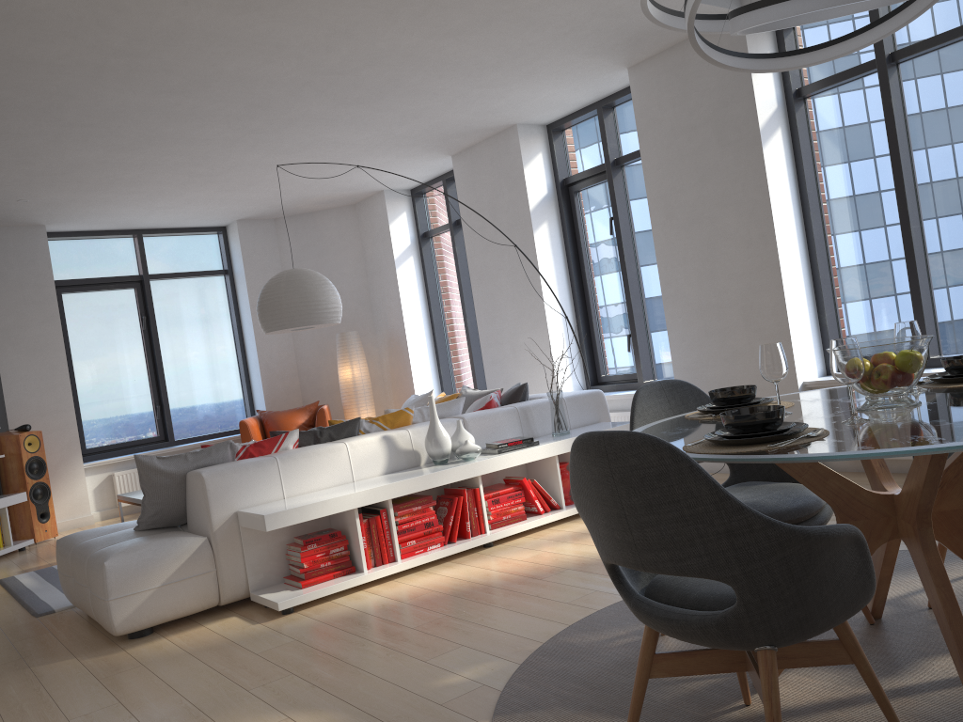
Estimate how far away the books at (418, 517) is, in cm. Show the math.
Opposite edges: (395, 521), (435, 511)
True span ~ 22.5 cm
Apparent span = sqrt((435 - 395)**2 + (521 - 511)**2) = 41 px
Focal length ~ 830 px
Depth = focal length * true span / apparent span = 830 * 22.5 / 41 = 455.5 cm
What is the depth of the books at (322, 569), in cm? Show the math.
Opposite edges: (290, 574), (354, 567)
True span ~ 32.9 cm
Apparent span = sqrt((354 - 290)**2 + (574 - 567)**2) = 64 px
Depth = focal length * true span / apparent span = 830 * 32.9 / 64 = 426.7 cm
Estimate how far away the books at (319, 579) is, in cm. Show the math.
Opposite edges: (284, 582), (355, 571)
True span ~ 37.3 cm
Apparent span = sqrt((355 - 284)**2 + (582 - 571)**2) = 72 px
Depth = focal length * true span / apparent span = 830 * 37.3 / 72 = 430.0 cm
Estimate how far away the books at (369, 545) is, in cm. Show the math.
Opposite edges: (364, 514), (372, 567)
True span ~ 28.4 cm
Apparent span = sqrt((372 - 364)**2 + (567 - 514)**2) = 54 px
Depth = focal length * true span / apparent span = 830 * 28.4 / 54 = 436.5 cm
